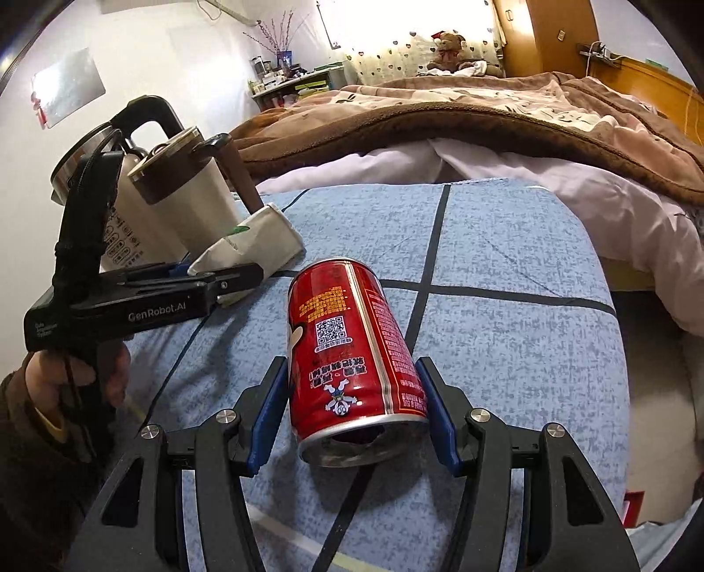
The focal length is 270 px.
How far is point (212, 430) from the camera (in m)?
0.067
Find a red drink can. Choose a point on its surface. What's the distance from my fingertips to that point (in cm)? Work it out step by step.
Where the fingertips would meet: pixel (352, 371), depth ≈ 12.9 cm
Red drink can: pixel (352, 357), depth ≈ 9.2 cm
Forward = object depth − fingertip depth = 9.2 − 12.9 = -3.7 cm
Right of the fingertips ≈ 0.0 cm
Down from the fingertips ≈ -1.5 cm
Straight-line distance = √(forward² + right² + down²) = √((-3.7)² + 0.0² + (-1.5)²) = 4.0 cm
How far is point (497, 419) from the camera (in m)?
0.070
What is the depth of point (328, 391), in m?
0.085
